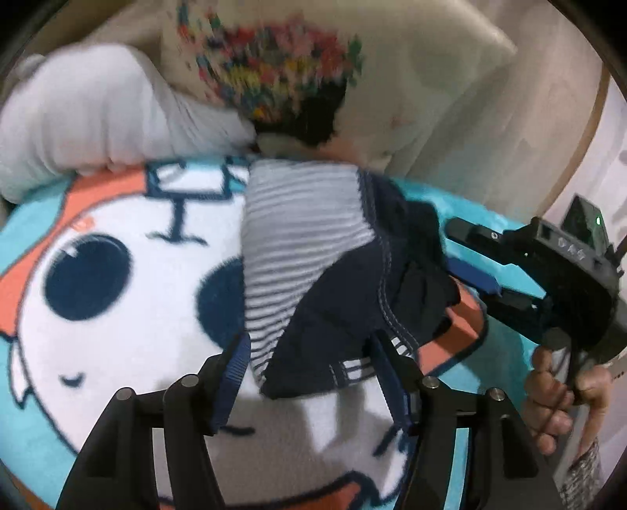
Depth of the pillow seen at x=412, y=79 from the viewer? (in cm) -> It's about 16.6 cm away.
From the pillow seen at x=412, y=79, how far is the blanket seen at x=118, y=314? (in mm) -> Just about 325 mm.
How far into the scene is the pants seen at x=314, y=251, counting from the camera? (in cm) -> Estimated at 14.6 cm.
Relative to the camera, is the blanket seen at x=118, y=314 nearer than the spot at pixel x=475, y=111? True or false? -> True.
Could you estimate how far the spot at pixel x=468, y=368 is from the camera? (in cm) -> 16.0 cm from the camera.
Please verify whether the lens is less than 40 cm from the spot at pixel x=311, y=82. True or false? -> True.
